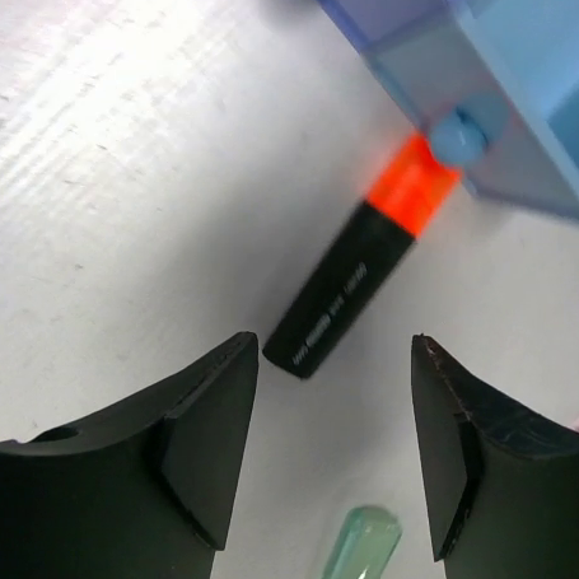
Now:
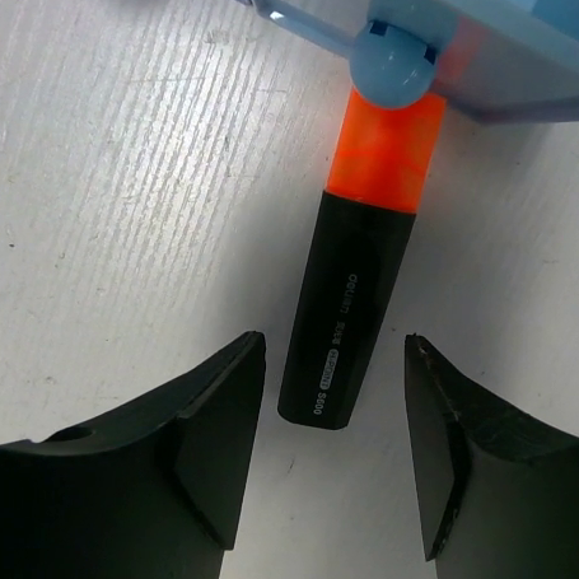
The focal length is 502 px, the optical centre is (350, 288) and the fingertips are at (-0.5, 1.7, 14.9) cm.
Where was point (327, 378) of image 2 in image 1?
[314, 337]
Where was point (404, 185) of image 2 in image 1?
[418, 217]
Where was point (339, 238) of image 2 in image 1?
[365, 239]
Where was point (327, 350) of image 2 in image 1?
[322, 314]
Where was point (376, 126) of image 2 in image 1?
[417, 170]
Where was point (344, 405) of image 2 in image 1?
[316, 362]
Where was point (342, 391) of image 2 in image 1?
[320, 350]
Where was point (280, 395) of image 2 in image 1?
[269, 339]
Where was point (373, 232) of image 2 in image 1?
[389, 243]
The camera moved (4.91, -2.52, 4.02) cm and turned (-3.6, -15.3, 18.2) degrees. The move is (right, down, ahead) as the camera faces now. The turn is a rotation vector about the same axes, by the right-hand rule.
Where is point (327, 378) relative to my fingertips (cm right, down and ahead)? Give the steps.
In image 1: (314, 337)
Lens distortion: small
Corrected for the turn = (314, 337) rotated by (3.6, 15.3, -18.2) degrees = (460, 294)
Disparity in x = 460 - 327 = 133 px
Pixels from centre = 460 - 350 = 110 px
Depth = (focal length * move right - pixels from centre * move ahead) / disparity = (502 * 4.91 - 110 * 4.02) / 133 = (2464.82 - 442.2) / 133 = 2022.62 / 133 = 15.2 cm
Right of the camera = (x - centre x) * depth / focal length = (327 - 350) * 15.2 / 502 = -0.7 cm
Down from the camera = (y - centre y) * depth / focal length = (378 - 288) * 15.2 / 502 = 2.7 cm
From the fingertips = (right, down, depth) - fingertips = (-0.7, 2.7, 15.2) - (-0.5, 1.7, 14.9) = (-0.2, 1.0, 0.3) cm
Between the fingers? yes
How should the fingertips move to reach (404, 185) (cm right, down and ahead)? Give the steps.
In image 1: (418, 217)
Lens distortion: small
Corrected for the turn = (418, 217) rotated by (3.6, 15.3, -18.2) degrees = (529, 137)
Disparity in x = 529 - 404 = 125 px
Pixels from centre = 529 - 350 = 179 px
Depth = (focal length * move right - pixels from centre * move ahead) / disparity = (502 * 4.91 - 179 * 4.02) / 125 = (2464.82 - 719.58) / 125 = 1745.24 / 125 = 14.0 cm
Right of the camera = (x - centre x) * depth / focal length = (404 - 350) * 14.0 / 502 = 1.5 cm
Down from the camera = (y - centre y) * depth / focal length = (185 - 288) * 14.0 / 502 = -2.9 cm
From the fingertips = (right, down, depth) - fingertips = (1.5, -2.9, 14.0) - (-0.5, 1.7, 14.9) = (2.0, -4.6, -0.9) cm
Between the fingers? no
